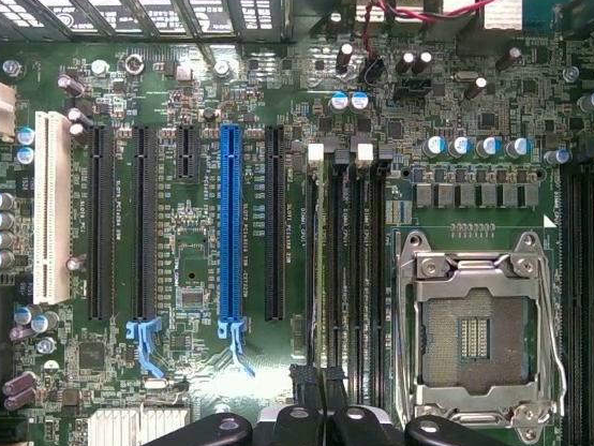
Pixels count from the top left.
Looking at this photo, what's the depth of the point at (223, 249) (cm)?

19.7 cm

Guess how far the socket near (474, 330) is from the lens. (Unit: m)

0.202 m

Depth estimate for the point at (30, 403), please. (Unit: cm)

20.0 cm

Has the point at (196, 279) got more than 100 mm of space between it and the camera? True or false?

True

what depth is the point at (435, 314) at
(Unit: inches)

8.0 in

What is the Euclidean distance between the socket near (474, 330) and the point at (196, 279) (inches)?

5.4 in

